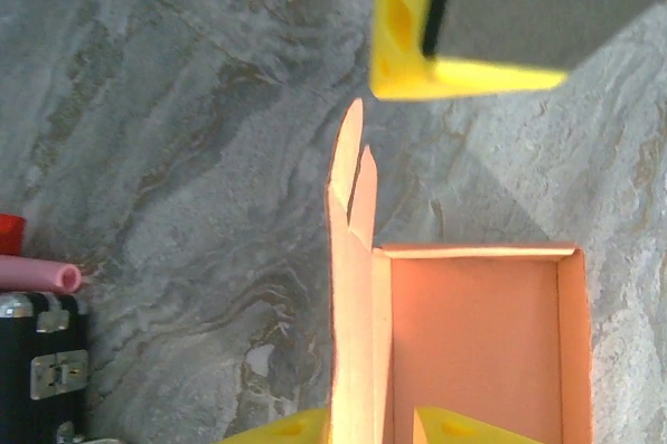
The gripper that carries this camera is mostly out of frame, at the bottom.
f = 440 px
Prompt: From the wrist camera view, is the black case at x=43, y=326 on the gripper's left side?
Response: Yes.

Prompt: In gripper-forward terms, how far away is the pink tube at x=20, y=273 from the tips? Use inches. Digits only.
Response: 8.0

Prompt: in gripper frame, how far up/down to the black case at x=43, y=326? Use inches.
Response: 3.1 down

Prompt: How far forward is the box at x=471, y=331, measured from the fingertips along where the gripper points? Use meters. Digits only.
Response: 0.155

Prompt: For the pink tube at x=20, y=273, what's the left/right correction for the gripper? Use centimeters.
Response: 24.6 left

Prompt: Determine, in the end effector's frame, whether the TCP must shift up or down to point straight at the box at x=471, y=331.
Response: down

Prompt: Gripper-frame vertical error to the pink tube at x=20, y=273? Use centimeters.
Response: 6.4 down

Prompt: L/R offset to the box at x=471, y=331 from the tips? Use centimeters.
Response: 6.2 right

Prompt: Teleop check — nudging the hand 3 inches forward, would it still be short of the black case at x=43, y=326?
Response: Yes.

